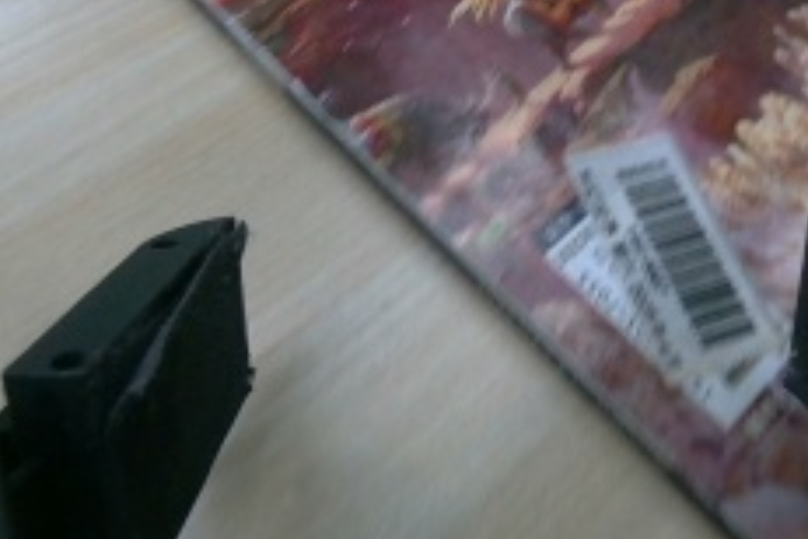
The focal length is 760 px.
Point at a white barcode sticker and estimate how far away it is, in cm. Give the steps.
Pixel: (666, 281)
Opposite edges: (585, 155), (737, 419)
Apparent size = √((737 − 585)² + (419 − 155)²) = 305 px
Physical size ≈ 4.8 cm
Distance = focal length × physical size ÷ apparent size = 760 × 4.8 ÷ 305 = 12.0 cm
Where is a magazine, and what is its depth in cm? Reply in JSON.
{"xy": [666, 15], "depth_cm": 14.4}
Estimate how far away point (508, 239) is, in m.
0.124
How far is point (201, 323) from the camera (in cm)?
8.0
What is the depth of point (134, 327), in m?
0.070
